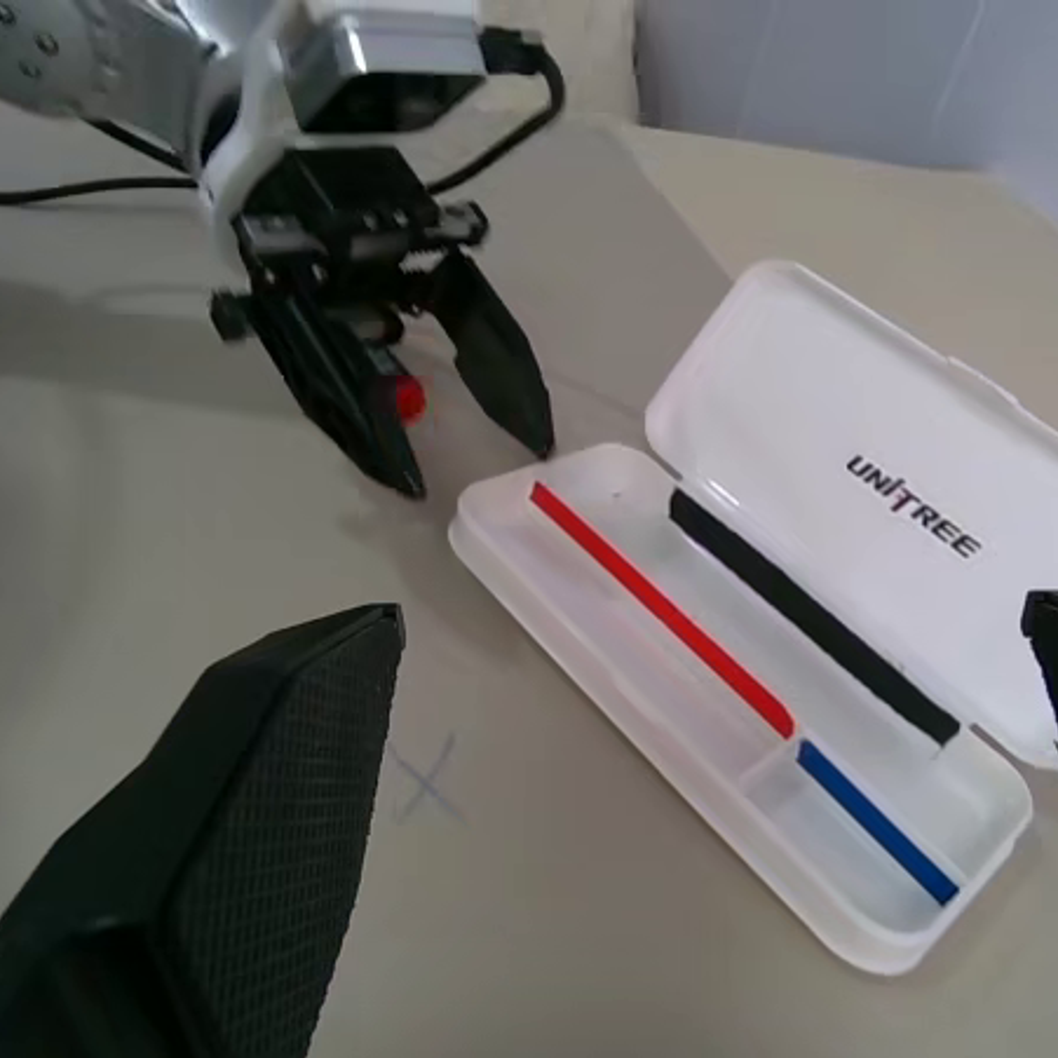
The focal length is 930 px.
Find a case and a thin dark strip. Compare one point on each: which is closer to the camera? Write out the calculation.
Case: at (880, 475), depth ≈ 28.6 cm
Thin dark strip: at (723, 545), depth ≈ 32.6 cm
Depths: 28.6 < 32.6
Closer to the camera: case
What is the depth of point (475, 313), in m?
0.328
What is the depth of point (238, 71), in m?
0.261
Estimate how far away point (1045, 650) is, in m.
0.100
